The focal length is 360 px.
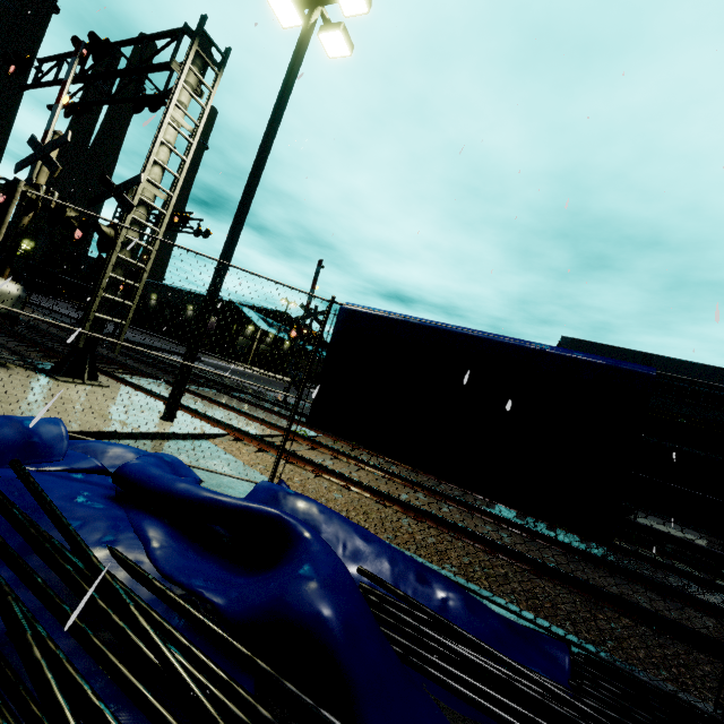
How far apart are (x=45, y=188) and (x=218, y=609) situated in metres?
9.97

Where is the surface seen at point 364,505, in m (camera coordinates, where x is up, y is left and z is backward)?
(-2.45, -0.05, -6.20)

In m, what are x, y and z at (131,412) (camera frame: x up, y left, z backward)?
(-1.00, 4.59, -7.22)

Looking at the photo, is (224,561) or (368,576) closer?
(224,561)

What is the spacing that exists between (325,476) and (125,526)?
4100 millimetres

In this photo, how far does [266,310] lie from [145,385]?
4907cm

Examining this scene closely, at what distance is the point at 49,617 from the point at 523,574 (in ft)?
17.8

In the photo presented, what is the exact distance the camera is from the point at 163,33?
8.94 meters

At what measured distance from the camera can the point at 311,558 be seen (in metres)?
2.95

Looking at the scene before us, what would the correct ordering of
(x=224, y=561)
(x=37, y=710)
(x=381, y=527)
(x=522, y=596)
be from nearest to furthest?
(x=37, y=710), (x=224, y=561), (x=522, y=596), (x=381, y=527)

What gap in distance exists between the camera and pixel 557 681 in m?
3.08

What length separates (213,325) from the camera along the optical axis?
55.4 meters

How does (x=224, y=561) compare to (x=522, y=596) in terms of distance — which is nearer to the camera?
(x=224, y=561)

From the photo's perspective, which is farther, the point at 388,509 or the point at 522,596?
the point at 388,509

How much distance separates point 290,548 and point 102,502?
189 centimetres

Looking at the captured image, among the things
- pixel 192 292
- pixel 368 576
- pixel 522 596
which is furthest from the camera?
pixel 192 292

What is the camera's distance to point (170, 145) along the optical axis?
8.51 meters

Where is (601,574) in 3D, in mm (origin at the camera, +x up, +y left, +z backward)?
(-3815, -4304, -6512)

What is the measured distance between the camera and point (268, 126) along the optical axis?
782 centimetres

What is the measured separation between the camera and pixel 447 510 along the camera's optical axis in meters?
7.49

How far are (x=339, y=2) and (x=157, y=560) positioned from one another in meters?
10.7

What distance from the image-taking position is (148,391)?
9344 mm

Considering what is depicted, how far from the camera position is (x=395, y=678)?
2.35 meters
